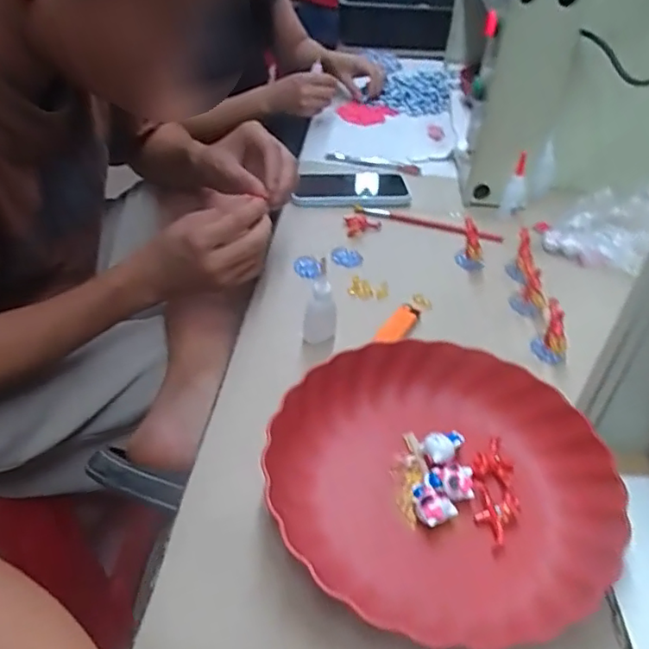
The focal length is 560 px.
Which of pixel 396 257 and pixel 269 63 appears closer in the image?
pixel 396 257

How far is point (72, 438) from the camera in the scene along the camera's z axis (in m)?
0.635

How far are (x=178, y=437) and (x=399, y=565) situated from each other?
22.9cm

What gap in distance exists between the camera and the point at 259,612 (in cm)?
36.5

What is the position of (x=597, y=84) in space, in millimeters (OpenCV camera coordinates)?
(337, -296, 695)

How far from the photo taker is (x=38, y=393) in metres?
0.608

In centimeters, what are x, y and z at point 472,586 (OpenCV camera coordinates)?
(9.8, 17.4, 37.5)

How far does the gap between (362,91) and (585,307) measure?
0.653m

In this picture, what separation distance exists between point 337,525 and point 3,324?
37.3 centimetres

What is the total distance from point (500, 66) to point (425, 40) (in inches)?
30.76

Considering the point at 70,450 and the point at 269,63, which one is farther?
the point at 269,63

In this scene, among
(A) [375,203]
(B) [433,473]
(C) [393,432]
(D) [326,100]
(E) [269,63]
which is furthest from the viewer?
(E) [269,63]

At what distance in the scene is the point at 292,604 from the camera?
1.219 feet

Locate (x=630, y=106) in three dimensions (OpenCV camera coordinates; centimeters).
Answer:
(39.8, -28.3, 73.3)

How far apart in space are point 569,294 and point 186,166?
19.80 inches

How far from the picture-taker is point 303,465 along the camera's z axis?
0.416 m

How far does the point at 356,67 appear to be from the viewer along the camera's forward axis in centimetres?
109.9

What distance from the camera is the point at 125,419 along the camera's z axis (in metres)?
0.641

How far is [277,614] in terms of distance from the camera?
0.366 meters

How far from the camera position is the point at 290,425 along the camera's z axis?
1.390 feet

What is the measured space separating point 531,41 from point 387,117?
1.336 feet

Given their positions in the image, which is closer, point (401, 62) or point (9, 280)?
point (9, 280)

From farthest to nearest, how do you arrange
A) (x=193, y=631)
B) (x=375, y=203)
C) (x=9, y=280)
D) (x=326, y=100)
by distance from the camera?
(x=326, y=100) > (x=375, y=203) > (x=9, y=280) > (x=193, y=631)
